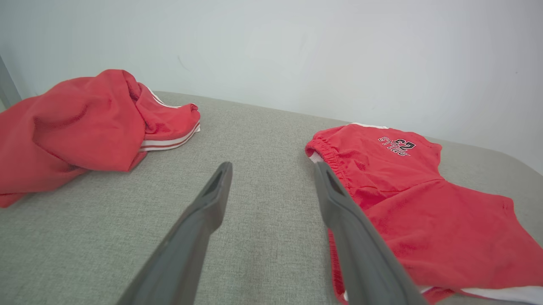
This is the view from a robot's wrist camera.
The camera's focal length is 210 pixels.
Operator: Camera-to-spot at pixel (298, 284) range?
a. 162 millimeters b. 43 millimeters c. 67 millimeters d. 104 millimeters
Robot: a
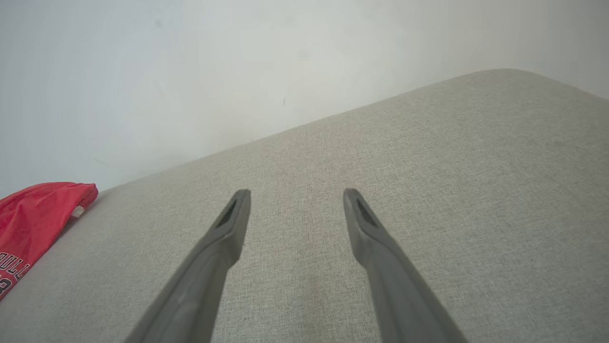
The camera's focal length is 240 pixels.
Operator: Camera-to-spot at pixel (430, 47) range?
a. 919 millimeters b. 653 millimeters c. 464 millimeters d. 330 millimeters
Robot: c
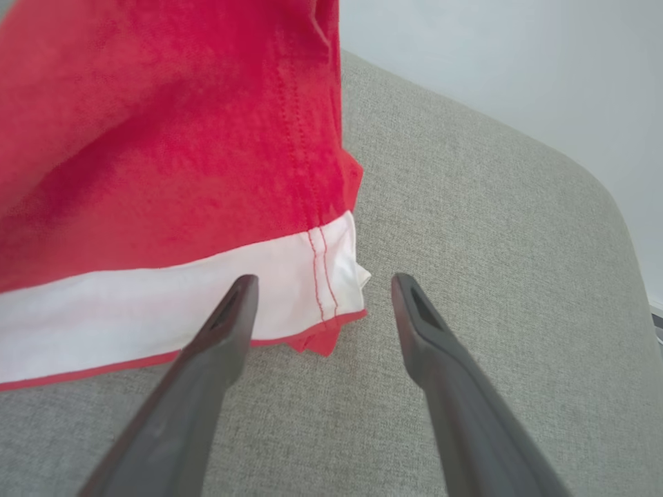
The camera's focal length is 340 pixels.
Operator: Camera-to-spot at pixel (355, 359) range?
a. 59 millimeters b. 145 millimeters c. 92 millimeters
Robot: b
